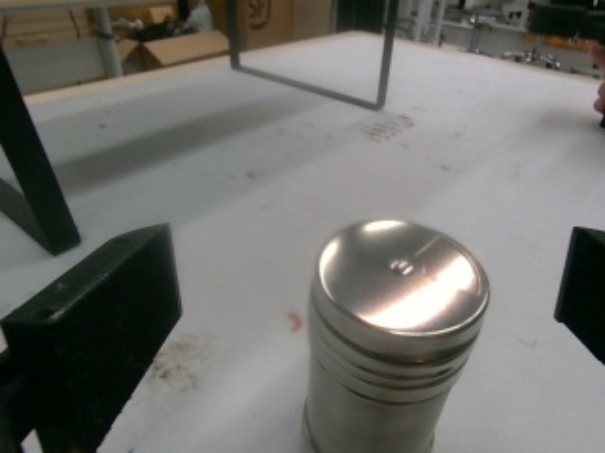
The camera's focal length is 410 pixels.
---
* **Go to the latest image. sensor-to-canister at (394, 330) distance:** 8.3 cm
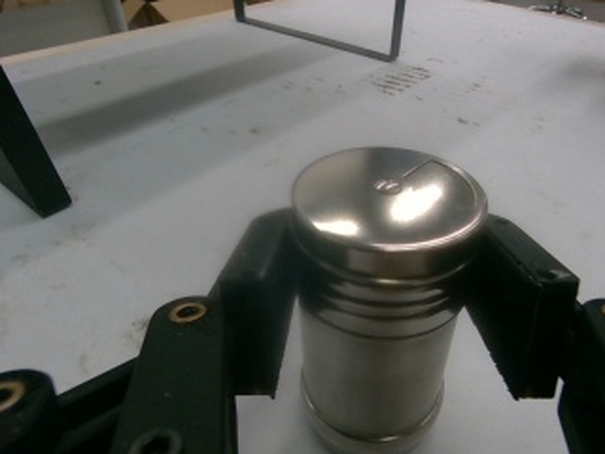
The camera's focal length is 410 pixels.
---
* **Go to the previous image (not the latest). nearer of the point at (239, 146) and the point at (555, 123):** the point at (239, 146)
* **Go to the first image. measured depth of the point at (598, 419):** 14.5 cm
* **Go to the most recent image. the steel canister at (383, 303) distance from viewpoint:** 7.3 cm
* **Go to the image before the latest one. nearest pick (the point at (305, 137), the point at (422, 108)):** the point at (305, 137)
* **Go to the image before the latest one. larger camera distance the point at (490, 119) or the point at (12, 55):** the point at (12, 55)
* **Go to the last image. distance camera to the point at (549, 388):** 7.2 cm
